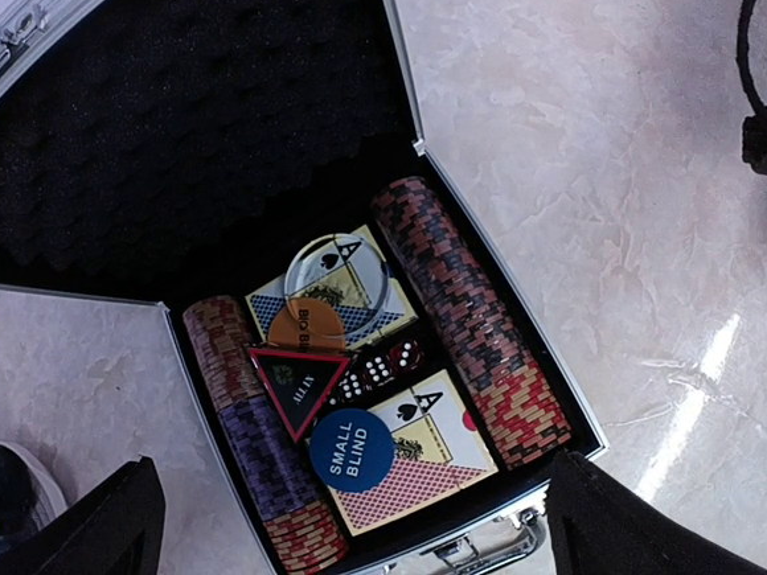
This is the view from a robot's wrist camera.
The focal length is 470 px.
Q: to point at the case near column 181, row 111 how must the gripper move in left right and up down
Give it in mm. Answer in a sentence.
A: Lining up the fingers on the case near column 181, row 111 means moving them 64 millimetres left and 65 millimetres up.
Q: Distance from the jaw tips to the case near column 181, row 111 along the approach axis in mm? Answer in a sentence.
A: The gripper's remaining advance to be level with the case near column 181, row 111 is 112 millimetres.
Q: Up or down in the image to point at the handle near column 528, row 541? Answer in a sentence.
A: To be aimed dead at the handle near column 528, row 541, I should move in my camera view down.
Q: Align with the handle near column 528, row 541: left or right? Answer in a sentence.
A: To grasp the handle near column 528, row 541, the jaws have to slide right.
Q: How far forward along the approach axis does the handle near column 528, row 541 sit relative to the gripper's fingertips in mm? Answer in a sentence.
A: Projected onto the approach axis, the distance from the fingertips to the handle near column 528, row 541 comes to 62 millimetres.
